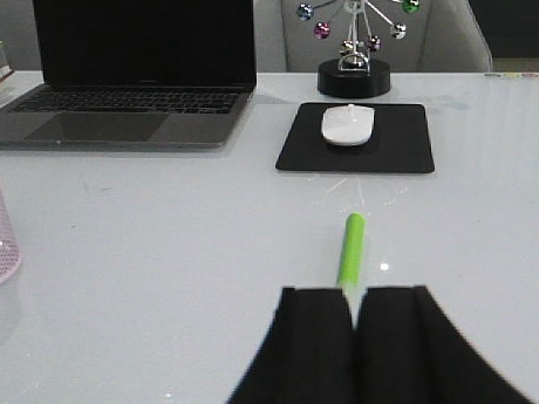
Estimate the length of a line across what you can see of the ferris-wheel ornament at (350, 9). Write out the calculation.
Physical size: about 16.3 cm
Edges: (297, 9), (417, 9)
Apparent size = 417 - 297 = 120 px
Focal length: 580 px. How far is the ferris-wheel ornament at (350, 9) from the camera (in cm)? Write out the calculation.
Depth = focal length * physical size / apparent size = 580 * 16.3 / 120 = 78.8 cm
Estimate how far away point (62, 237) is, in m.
0.479
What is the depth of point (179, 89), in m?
0.792
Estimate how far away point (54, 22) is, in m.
0.797
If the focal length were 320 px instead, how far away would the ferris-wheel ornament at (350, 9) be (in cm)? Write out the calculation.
Depth = focal length * physical size / apparent size = 320 * 16.3 / 120 = 43.5 cm
